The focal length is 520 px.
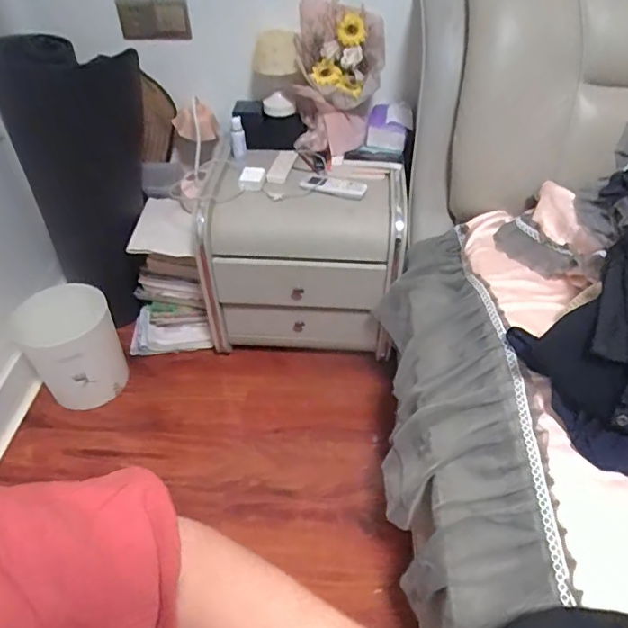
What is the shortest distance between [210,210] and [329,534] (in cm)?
74.5

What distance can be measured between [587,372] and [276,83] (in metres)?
0.90

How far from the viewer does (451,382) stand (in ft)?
2.92

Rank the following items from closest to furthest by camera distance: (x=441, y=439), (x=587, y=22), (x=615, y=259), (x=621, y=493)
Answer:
1. (x=621, y=493)
2. (x=615, y=259)
3. (x=441, y=439)
4. (x=587, y=22)

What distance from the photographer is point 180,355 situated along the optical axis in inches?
55.93

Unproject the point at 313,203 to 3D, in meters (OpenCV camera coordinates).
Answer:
(-0.001, -0.247, 1.165)

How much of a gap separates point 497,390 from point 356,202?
0.53 meters

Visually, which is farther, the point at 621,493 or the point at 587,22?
the point at 587,22

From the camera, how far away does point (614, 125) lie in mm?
1002

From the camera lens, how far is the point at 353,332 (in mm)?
1314

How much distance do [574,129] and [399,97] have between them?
419 mm

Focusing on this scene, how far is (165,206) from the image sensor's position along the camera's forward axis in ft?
4.37

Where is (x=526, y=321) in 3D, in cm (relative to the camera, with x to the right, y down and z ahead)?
(37.0, 1.3, 90.4)

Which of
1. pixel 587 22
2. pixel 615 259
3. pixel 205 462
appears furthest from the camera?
pixel 205 462

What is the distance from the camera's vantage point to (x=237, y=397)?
131.7 cm

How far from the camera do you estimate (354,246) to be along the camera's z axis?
113.9cm

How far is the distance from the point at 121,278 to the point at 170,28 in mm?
670

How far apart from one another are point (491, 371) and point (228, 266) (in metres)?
0.63

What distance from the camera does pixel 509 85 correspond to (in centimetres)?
103.7

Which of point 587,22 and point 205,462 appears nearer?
point 587,22

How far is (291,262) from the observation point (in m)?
1.15

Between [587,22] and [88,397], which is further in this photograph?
[88,397]

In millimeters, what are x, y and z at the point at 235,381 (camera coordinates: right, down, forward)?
(-204, 174, 1346)
